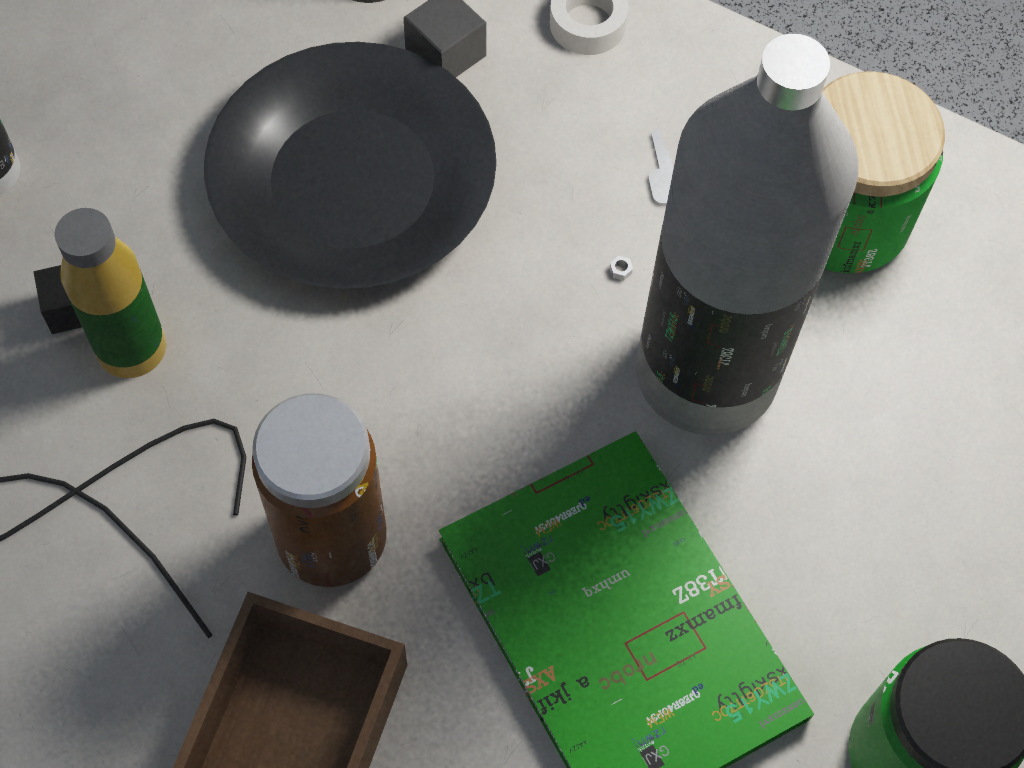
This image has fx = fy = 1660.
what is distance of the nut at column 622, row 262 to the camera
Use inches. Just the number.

40.9

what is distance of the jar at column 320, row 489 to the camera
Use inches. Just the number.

32.6

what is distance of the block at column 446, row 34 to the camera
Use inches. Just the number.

42.1

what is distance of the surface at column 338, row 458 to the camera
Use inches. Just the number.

32.9

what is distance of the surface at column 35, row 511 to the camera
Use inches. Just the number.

38.0

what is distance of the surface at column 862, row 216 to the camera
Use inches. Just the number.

38.4

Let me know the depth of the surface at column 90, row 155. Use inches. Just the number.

42.2

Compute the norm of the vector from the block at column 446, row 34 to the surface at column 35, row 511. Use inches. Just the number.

15.6

